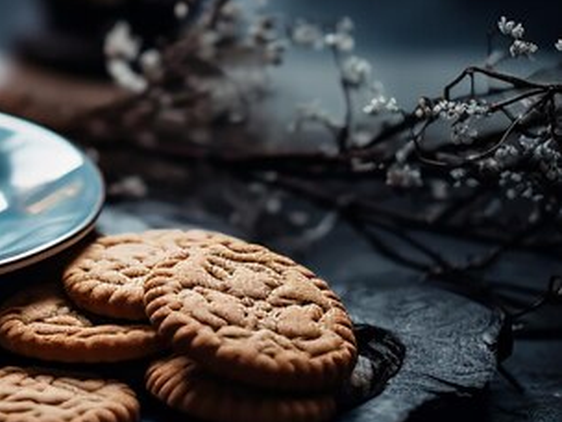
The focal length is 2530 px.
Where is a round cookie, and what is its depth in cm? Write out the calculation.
Location: (250, 317)
Opposite edges: (148, 274), (355, 361)
Apparent size = sqrt((355 - 148)^2 + (361 - 274)^2) = 225 px
Actual size: about 5.7 cm
Depth = focal length * actual size / apparent size = 2530 * 5.7 / 225 = 64.1 cm
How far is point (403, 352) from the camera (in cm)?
67.2
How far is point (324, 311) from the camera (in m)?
0.651
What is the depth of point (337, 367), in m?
0.627
